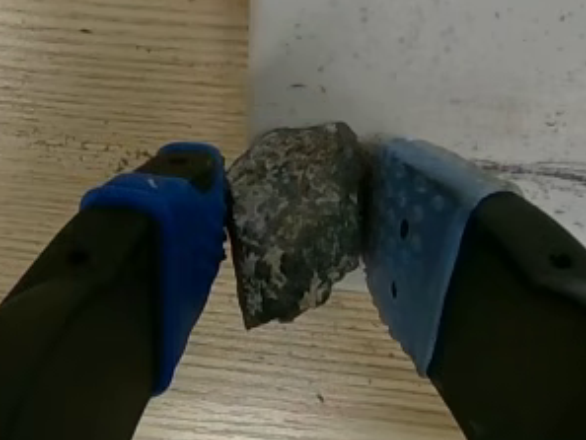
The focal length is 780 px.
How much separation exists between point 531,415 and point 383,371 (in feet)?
0.173

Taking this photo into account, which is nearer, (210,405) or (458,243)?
(458,243)

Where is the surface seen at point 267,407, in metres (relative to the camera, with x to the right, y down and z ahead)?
(-0.006, 0.039, 0.162)

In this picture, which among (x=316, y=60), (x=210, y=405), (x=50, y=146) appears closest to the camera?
(x=316, y=60)

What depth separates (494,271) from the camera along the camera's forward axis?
0.106m

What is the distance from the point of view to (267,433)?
16.6 cm

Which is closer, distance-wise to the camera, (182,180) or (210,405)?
(182,180)

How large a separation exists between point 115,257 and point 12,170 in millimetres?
46

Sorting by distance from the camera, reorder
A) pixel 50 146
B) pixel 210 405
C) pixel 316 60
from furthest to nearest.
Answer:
pixel 210 405 > pixel 50 146 > pixel 316 60

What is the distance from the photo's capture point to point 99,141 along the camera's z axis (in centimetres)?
13.0

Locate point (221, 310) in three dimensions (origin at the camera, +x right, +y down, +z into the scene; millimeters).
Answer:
(-14, 17, 150)

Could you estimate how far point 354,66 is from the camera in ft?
0.350

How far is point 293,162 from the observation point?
0.125 meters

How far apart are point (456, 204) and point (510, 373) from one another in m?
0.024

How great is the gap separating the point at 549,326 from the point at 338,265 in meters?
0.044

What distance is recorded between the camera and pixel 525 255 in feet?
0.337

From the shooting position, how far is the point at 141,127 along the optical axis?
12.8 centimetres

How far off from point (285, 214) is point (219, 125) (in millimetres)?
18

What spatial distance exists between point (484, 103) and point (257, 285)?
0.046 meters

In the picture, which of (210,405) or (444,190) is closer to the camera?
(444,190)

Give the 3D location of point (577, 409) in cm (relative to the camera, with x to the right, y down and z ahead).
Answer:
(3.3, 2.2, 9.5)

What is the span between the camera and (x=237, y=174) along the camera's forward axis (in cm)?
12.8

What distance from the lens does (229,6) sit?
0.379 ft
